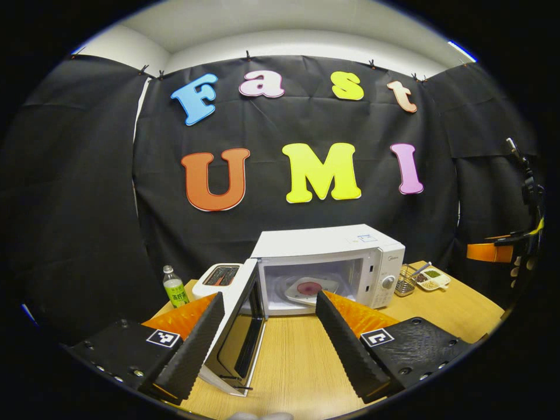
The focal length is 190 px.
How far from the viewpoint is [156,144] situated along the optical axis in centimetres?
66.9

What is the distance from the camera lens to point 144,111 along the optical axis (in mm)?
633

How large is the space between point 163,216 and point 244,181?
39.1 centimetres

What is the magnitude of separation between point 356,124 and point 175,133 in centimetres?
84.8

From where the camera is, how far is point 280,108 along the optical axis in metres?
0.739

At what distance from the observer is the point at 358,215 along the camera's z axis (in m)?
0.784

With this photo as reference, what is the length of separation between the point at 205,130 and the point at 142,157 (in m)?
0.329

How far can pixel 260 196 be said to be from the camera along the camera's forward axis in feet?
2.489

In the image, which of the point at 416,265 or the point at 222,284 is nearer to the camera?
the point at 222,284

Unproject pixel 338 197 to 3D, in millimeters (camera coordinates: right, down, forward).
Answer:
(253, -62, 783)

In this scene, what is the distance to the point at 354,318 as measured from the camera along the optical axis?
0.304 ft

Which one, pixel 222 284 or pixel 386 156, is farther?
pixel 386 156

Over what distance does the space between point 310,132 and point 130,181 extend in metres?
0.833

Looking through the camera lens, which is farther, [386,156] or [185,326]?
[386,156]

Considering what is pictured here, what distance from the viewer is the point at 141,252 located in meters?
0.640

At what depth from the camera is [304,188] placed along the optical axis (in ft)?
2.540

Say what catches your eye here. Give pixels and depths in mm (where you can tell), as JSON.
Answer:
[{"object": "wooden table", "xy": [300, 362]}, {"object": "swung-out door", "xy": [239, 335]}, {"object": "green-labelled bottle", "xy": [173, 287], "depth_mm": 414}, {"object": "toaster", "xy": [215, 277], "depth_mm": 458}]

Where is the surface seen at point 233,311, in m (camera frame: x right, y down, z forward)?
(-0.067, 0.167, 0.229)
